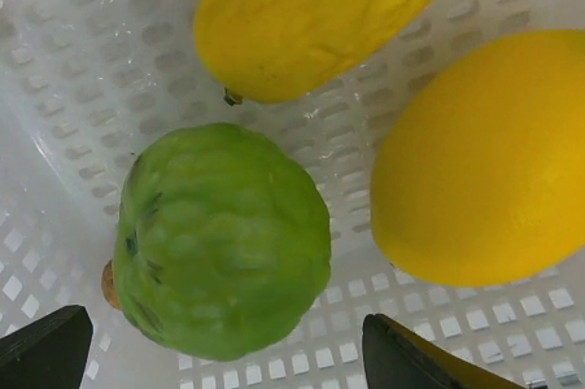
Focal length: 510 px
Imagine someone sliding the green fruit at (221, 240) over to the lemon. Right or left, in the image?
Answer:
right
Does the green fruit at (221, 240) measure more than 3 centimeters in width? (yes/no)
Answer:
yes
Compared with the lemon, is the green fruit at (221, 240) down or up in the picture?
Answer:
down
